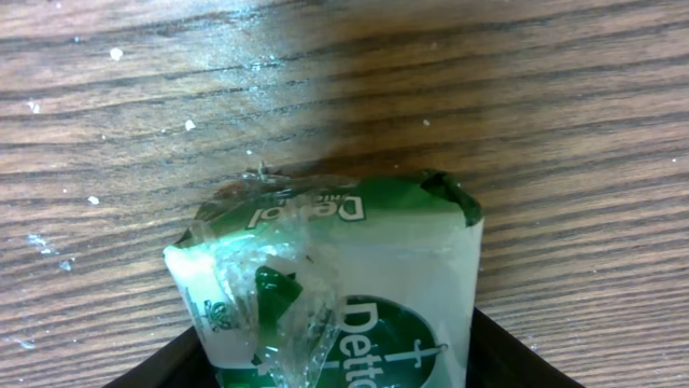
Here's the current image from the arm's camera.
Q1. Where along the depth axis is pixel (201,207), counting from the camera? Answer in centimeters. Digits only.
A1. 8.1

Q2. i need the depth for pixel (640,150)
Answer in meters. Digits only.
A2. 0.076

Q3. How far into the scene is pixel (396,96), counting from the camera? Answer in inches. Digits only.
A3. 2.8

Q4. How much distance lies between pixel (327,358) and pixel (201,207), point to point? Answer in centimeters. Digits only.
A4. 4.4

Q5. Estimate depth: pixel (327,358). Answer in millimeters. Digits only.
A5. 61

